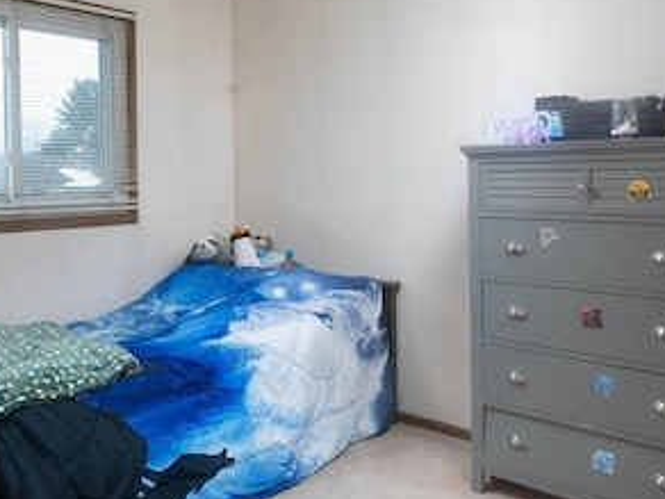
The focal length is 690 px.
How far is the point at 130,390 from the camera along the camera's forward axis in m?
2.40

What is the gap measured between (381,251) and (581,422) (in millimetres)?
1302

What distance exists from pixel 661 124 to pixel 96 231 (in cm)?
252

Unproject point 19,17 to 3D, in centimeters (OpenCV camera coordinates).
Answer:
(-144, -107, 300)

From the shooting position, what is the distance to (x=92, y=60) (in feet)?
10.9

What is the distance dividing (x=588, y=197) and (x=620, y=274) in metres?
0.27

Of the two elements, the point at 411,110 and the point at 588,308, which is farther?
the point at 411,110

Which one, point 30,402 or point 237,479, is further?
point 237,479

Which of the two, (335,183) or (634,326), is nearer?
(634,326)

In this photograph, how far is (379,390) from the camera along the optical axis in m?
3.31

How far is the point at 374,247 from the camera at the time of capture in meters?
3.46

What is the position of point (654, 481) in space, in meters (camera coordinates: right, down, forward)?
(1.02, 0.73, 2.31)

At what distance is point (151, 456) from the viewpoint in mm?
2251

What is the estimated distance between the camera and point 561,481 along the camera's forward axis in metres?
2.52

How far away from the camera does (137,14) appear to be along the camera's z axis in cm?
346

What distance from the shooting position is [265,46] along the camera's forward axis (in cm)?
379

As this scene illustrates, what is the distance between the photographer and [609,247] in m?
2.32

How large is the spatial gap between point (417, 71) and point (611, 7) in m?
0.88

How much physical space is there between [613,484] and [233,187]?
251 centimetres

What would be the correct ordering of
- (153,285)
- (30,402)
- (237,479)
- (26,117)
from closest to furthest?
1. (30,402)
2. (237,479)
3. (26,117)
4. (153,285)

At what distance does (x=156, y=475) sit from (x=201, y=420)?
25cm

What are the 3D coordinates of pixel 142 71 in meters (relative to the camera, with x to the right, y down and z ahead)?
(-1.00, -0.94, 3.50)

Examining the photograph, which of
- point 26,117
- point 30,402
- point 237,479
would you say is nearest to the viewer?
point 30,402
